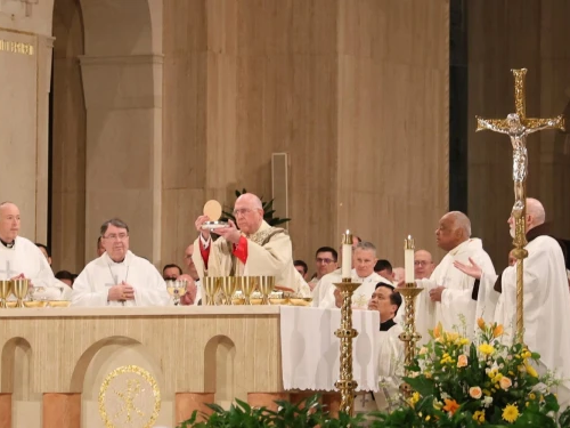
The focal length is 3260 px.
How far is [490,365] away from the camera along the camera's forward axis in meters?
14.7

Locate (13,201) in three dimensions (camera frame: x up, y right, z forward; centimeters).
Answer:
(11, -242, 2898)

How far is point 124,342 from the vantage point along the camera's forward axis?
1856 centimetres

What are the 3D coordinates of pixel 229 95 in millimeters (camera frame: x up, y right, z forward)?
(1244, -580, 34216)

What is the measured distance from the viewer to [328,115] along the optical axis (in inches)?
1334

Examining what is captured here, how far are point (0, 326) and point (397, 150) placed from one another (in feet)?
54.2

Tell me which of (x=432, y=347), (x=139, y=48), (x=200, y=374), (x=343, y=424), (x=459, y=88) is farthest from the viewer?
(x=459, y=88)

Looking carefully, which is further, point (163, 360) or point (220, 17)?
point (220, 17)

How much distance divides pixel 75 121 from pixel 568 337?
15877mm

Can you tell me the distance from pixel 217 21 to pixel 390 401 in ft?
58.0

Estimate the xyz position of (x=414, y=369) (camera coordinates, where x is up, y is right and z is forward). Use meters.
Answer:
(-0.70, 0.58, 14.74)

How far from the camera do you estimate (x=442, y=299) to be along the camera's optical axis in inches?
849

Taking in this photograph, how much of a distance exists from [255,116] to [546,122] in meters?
16.2

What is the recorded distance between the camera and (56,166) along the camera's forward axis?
116ft

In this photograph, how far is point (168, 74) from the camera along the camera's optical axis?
33867mm

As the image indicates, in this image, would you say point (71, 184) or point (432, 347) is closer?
point (432, 347)

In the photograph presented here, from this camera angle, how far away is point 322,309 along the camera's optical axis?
18.6 metres

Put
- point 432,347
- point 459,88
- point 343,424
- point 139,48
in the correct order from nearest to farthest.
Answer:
1. point 343,424
2. point 432,347
3. point 139,48
4. point 459,88

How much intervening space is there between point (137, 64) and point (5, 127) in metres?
4.84

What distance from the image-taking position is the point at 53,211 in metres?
35.2

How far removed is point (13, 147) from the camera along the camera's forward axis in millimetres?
29031

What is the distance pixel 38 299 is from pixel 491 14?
72.7ft

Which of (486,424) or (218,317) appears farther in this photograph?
(218,317)
